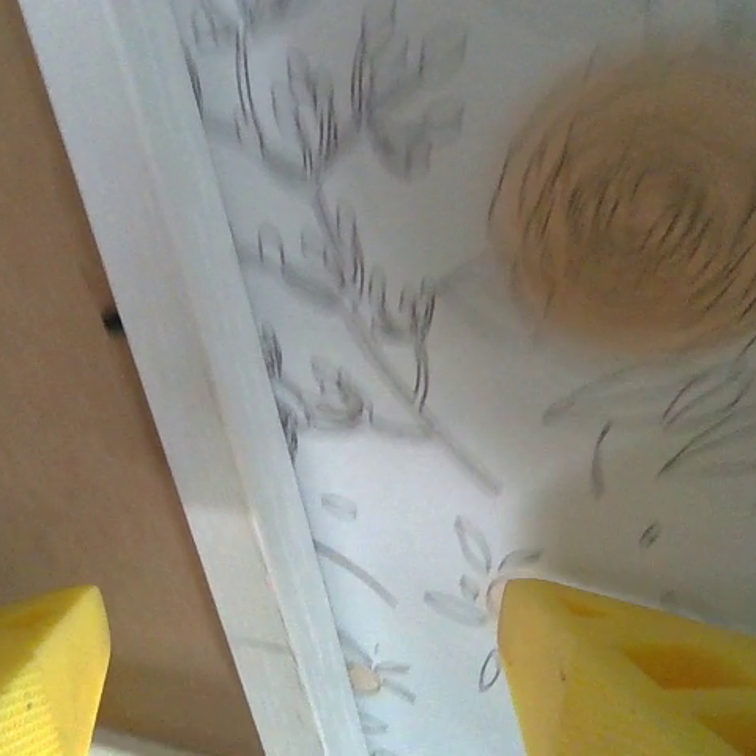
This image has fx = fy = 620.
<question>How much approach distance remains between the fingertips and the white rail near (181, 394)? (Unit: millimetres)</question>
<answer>21 mm along the approach axis.</answer>
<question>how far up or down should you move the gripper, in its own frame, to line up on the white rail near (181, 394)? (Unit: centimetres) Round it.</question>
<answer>The gripper should go 3 cm up.</answer>
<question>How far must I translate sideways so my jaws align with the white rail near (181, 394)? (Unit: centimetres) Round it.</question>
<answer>Roughly 2 cm to the left.</answer>
